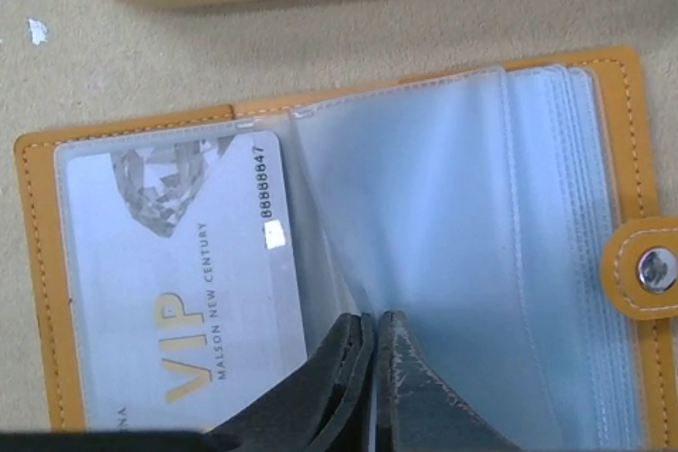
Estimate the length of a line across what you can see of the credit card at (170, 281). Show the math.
Physical size ≈ 5.8 cm
Opposite edges: (69, 294), (295, 266)
Apparent size = √((295 - 69)² + (294 - 266)²) = 228 px
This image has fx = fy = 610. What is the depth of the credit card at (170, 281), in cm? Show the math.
Depth = focal length · physical size / apparent size = 610 · 5.8 / 228 = 15.5 cm
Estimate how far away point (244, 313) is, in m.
0.147
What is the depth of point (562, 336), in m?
0.150
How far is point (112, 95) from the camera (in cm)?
15.9
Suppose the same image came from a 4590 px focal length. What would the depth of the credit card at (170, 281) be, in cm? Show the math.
Depth = focal length · physical size / apparent size = 4590 · 5.8 / 228 = 116.8 cm
